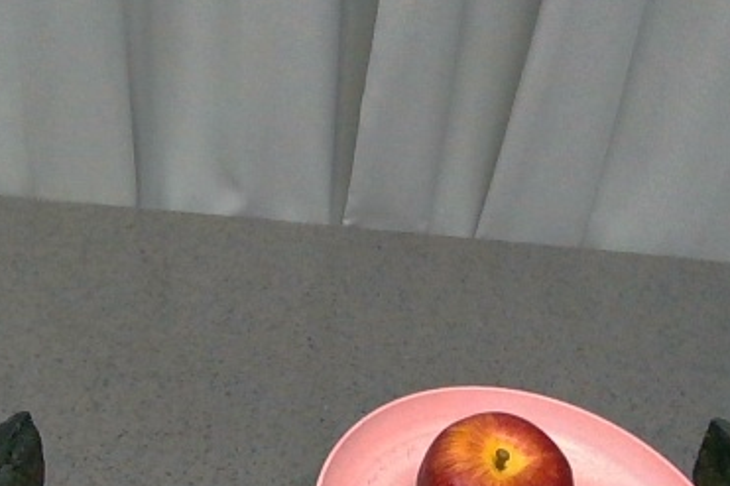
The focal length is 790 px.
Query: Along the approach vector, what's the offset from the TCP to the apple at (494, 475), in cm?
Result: 21.6 cm.
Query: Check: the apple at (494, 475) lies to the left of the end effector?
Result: No.
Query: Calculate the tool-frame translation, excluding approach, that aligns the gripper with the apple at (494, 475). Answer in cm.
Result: 9.2 cm to the right, 20.5 cm down.
